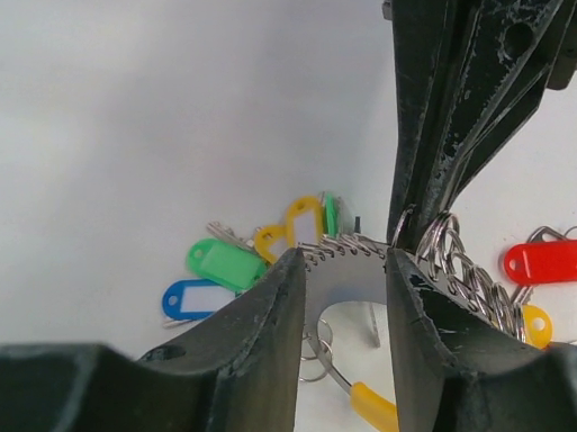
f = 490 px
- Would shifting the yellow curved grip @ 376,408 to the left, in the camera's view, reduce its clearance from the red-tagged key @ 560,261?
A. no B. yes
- A
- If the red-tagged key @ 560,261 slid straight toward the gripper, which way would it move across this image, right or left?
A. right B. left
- B
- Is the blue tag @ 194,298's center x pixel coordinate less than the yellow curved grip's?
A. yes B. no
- A
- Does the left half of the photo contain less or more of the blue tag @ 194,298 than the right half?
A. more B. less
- A
